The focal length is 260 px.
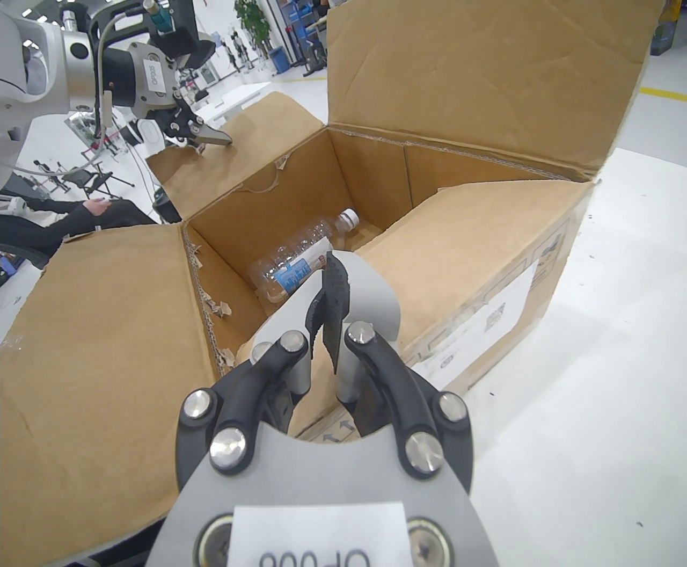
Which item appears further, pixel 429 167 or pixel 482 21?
pixel 429 167

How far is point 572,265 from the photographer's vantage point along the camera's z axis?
255mm

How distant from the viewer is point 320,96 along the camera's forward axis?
10.428 feet

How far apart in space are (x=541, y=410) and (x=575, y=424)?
0.024 metres

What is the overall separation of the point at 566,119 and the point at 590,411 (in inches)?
8.35

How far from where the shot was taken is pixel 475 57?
0.531ft

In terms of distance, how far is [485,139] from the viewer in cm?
17.9

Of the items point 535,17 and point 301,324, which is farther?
point 535,17

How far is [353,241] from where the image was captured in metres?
0.404

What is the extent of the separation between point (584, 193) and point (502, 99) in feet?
0.259

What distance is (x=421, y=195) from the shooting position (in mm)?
268

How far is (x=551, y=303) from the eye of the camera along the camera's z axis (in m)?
0.242

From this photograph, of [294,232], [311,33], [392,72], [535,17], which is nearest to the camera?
[535,17]

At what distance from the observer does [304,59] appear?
473.6 cm

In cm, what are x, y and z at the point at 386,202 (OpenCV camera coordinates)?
(6.8, -9.5, 33.4)

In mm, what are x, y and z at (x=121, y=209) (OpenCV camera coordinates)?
(-1363, -429, 1612)

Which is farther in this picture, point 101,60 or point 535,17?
point 101,60

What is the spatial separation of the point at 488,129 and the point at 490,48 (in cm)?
4.9

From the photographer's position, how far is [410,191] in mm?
281

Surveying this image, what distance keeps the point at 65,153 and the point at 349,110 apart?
7432 mm

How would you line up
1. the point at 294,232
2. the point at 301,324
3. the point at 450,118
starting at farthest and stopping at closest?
the point at 294,232
the point at 450,118
the point at 301,324

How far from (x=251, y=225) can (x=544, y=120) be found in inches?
12.83

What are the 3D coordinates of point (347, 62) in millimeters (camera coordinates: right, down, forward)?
(15, -230, 267)
